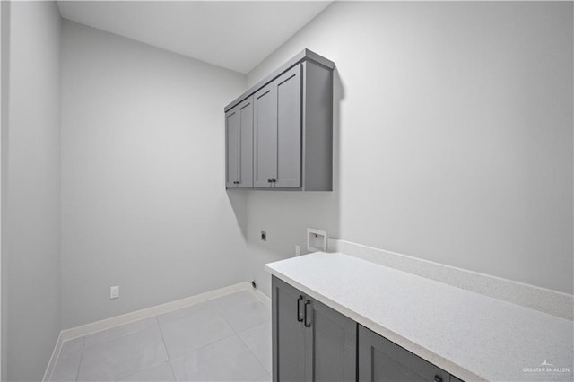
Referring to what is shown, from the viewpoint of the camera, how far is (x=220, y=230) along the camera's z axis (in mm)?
2848

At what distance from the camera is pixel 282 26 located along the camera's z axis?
6.97 feet

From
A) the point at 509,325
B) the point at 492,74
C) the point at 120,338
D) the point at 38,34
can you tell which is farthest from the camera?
the point at 120,338

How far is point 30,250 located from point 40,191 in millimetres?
398

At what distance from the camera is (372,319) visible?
35.4 inches

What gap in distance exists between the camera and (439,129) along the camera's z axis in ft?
4.11

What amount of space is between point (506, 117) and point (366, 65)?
0.88 m

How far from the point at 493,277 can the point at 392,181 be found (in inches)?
26.0

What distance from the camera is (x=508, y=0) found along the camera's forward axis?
104 centimetres

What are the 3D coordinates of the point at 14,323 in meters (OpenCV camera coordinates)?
(-1.26, 0.61, 1.11)

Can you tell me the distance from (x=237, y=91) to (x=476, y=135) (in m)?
2.57

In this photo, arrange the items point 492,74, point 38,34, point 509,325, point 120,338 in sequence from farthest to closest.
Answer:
point 120,338, point 38,34, point 492,74, point 509,325

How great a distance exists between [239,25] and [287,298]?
2241mm

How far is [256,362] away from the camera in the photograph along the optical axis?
5.79ft

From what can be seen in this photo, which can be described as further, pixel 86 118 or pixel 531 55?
pixel 86 118

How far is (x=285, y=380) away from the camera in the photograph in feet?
4.43

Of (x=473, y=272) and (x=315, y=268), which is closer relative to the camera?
(x=473, y=272)

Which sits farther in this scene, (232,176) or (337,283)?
(232,176)

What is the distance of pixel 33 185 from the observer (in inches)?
53.6

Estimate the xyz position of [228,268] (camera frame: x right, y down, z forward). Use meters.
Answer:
(-0.71, 0.94, 2.91)

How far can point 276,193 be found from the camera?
2508 millimetres

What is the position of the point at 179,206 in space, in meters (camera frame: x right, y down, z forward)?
(-1.16, 0.17, 2.58)

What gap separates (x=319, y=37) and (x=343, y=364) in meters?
2.22
